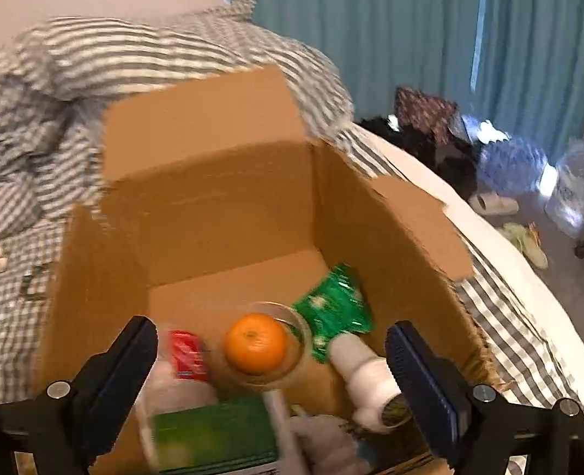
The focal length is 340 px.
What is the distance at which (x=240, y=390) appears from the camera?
11.03 inches

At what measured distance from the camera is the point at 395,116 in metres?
1.805

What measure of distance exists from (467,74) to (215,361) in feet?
7.371

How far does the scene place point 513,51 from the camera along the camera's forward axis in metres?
1.460

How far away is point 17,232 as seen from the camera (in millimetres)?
472

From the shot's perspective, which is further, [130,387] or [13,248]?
[13,248]

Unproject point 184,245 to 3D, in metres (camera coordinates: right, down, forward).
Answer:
(-0.116, 0.009, 0.352)

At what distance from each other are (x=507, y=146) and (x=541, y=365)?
151.0 cm

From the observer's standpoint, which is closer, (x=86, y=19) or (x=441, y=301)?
(x=441, y=301)

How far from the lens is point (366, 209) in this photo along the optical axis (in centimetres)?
25.6

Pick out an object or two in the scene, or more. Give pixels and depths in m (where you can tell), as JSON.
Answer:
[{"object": "green-and-white carton", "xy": [224, 454], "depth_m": 0.171}, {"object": "white bottle", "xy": [368, 375], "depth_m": 0.214}, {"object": "clear cup", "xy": [301, 356]}, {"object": "green sachet", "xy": [330, 309], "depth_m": 0.301}]

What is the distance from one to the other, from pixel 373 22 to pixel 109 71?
5.068 ft

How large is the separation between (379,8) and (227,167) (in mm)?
1588

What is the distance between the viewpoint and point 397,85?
1.722m

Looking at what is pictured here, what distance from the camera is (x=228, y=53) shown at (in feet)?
1.179

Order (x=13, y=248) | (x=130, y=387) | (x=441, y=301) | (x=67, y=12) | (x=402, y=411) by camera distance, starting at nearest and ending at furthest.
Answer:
(x=130, y=387) → (x=441, y=301) → (x=402, y=411) → (x=13, y=248) → (x=67, y=12)

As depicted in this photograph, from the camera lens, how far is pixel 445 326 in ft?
0.583

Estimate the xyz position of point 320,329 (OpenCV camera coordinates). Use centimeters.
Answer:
(2.6, 8.3, 29.8)
